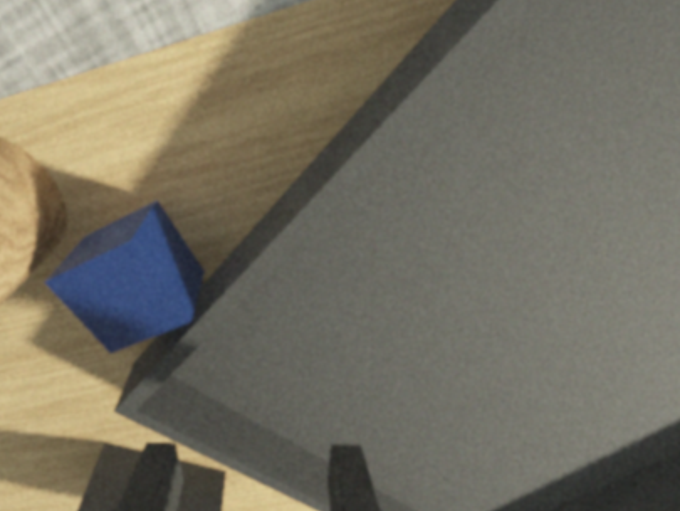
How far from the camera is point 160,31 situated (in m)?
0.117

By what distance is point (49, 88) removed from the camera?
117 millimetres

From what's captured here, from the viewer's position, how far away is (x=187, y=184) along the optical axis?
0.138 metres

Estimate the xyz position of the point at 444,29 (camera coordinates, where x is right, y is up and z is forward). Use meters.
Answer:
(0.024, 0.058, 0.119)

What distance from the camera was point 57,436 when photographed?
0.609 feet

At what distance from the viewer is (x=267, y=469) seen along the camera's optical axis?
178 mm

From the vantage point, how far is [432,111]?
0.138 m

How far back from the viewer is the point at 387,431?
0.209m

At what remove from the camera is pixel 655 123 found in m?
0.152

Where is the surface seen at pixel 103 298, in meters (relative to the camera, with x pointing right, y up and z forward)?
(-0.076, -0.014, 0.117)

